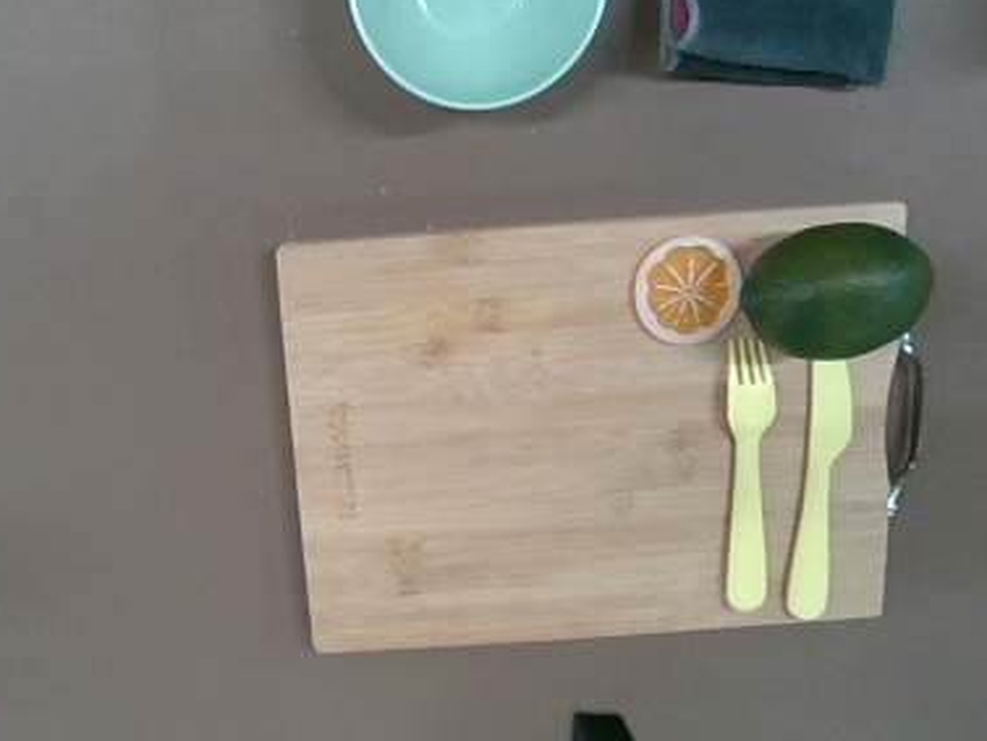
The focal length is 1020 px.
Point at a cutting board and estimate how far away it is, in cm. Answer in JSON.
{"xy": [514, 462], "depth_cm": 56.0}
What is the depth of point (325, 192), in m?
0.540
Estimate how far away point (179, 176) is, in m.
0.539
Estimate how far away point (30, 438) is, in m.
0.576
